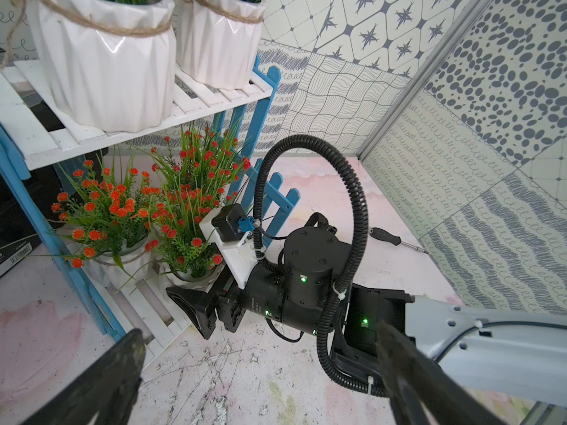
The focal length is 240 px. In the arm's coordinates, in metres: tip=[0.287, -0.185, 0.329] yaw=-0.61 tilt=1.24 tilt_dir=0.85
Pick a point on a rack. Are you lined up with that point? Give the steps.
Rack: pixel (18, 121)
Spot straight below the gripper: (187, 414)
Error right in the picture ≈ -0.163 m
Error up in the picture ≈ 0.119 m
Picture right, in the arm's axes = (cos(yaw), sin(yaw)) = (cos(-0.61), sin(-0.61)) = (0.820, -0.573)
Picture up, in the arm's axes = (-sin(yaw), cos(yaw)) = (0.573, 0.820)
Move = error right × picture right + error up × picture up = -0.163 × (0.820, -0.573) + 0.119 × (0.573, 0.820) = (-0.065, 0.191) m
Target = tip + move = (0.287, -0.185) + (-0.065, 0.191) = (0.222, 0.006) m
Distance to move = √((-0.065)² + 0.191²) = 0.202 m
Lined up (within 0.02 m)? 0.202 ≥ 0.02, so no
